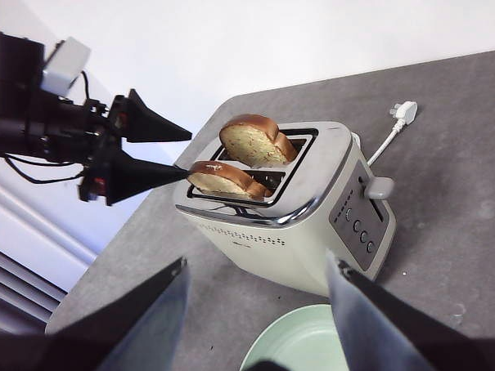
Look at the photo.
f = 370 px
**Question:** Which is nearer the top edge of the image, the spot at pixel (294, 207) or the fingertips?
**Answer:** The spot at pixel (294, 207)

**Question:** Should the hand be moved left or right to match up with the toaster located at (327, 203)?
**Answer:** Right

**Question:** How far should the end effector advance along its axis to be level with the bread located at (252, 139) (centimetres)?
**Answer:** 33.1 centimetres

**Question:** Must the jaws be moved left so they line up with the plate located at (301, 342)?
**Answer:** No

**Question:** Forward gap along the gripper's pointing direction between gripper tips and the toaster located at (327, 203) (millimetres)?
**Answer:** 225 millimetres

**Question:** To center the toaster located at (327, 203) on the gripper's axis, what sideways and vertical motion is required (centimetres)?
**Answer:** Right by 6.8 centimetres; down by 6.9 centimetres

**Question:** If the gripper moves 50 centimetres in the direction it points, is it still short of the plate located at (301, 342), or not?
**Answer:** No

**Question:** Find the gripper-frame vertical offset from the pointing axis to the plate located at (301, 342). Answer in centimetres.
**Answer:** Down by 25.6 centimetres

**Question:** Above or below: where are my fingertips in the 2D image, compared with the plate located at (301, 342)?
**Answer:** Above

